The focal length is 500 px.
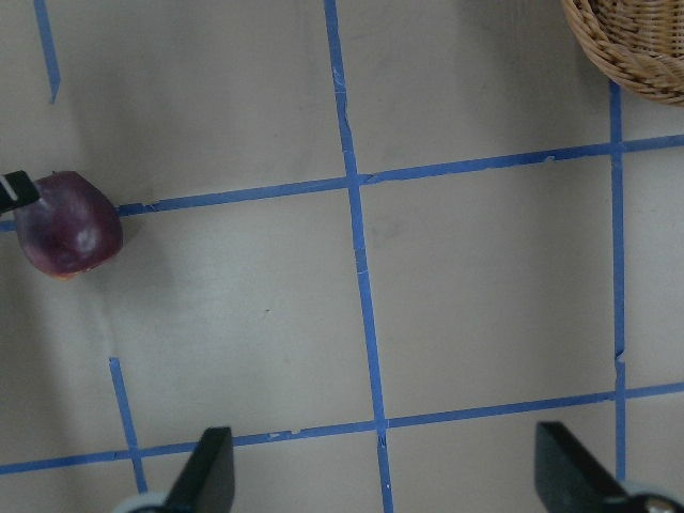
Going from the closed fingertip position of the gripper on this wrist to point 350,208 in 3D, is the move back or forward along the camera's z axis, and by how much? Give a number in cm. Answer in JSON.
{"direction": "forward", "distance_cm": 28.3}

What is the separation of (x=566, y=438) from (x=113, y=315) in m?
0.426

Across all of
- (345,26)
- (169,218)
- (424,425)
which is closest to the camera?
(345,26)

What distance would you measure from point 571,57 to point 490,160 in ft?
0.356

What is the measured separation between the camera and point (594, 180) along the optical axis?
441 millimetres

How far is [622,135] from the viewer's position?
43.4 centimetres

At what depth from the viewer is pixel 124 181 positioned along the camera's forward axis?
437 millimetres

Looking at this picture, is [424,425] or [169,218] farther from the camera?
[424,425]

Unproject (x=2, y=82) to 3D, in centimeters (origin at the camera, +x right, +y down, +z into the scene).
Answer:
(-29.0, -15.0, 41.9)

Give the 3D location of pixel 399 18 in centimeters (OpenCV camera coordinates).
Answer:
(4.6, -20.0, 41.4)

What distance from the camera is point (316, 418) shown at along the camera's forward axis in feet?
1.581

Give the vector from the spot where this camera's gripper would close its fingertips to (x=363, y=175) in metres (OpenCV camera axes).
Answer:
(0.006, -0.131, 0.278)

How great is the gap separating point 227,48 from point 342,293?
23.4cm

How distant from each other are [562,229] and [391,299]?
167mm

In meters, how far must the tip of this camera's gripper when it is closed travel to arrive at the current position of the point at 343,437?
0.346

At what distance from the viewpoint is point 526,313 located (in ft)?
1.523

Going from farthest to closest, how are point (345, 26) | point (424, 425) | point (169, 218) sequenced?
point (424, 425), point (169, 218), point (345, 26)

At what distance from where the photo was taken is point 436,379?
18.72 inches

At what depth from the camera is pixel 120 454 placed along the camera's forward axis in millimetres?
486

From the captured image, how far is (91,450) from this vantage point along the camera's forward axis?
484mm

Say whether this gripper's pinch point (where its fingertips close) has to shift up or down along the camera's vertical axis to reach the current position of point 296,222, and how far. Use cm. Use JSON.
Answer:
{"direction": "up", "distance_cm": 9.0}

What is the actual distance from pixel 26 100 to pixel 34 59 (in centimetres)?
3.6

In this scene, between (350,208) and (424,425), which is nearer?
(350,208)

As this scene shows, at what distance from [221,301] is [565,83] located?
360mm

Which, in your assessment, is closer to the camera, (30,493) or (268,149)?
(268,149)

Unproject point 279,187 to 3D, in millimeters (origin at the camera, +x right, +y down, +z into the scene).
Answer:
(-57, -63, 439)

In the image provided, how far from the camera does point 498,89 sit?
42.6 cm
